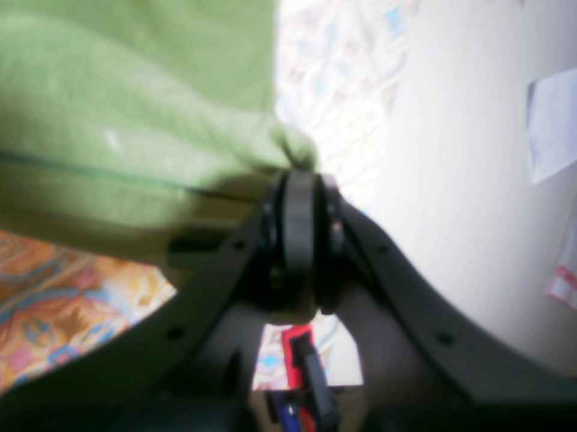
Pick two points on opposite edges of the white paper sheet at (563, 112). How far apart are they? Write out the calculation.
Real size ≈ 14.4 cm
Endpoints: (562, 72), (566, 166)
Size in pixels = √((566 - 562)² + (166 - 72)²) = 94 px
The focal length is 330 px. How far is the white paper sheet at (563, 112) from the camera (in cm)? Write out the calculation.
Distance from the camera = focal length · real size / size in pixels = 330 · 14.4 / 94 = 50.6 cm
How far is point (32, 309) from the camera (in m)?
0.19
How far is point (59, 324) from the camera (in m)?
0.20
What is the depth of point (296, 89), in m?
0.26
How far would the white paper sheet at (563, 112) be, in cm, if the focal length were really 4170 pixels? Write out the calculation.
Distance from the camera = focal length · real size / size in pixels = 4170 · 14.4 / 94 = 638.8 cm
